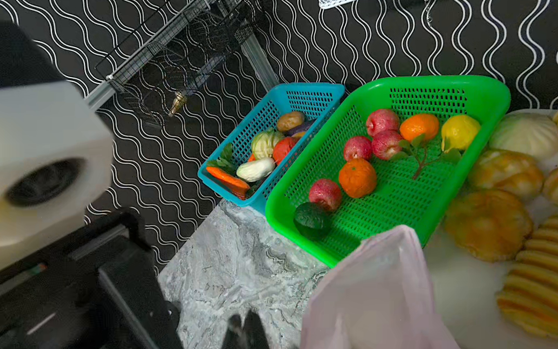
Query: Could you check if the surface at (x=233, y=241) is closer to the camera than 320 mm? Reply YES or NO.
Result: NO.
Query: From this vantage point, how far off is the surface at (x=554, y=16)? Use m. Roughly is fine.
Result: 0.41 m.
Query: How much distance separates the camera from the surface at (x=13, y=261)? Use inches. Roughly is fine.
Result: 4 in.
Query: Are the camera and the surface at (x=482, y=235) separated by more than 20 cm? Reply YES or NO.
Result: YES.
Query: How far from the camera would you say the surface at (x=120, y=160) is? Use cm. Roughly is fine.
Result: 63 cm.
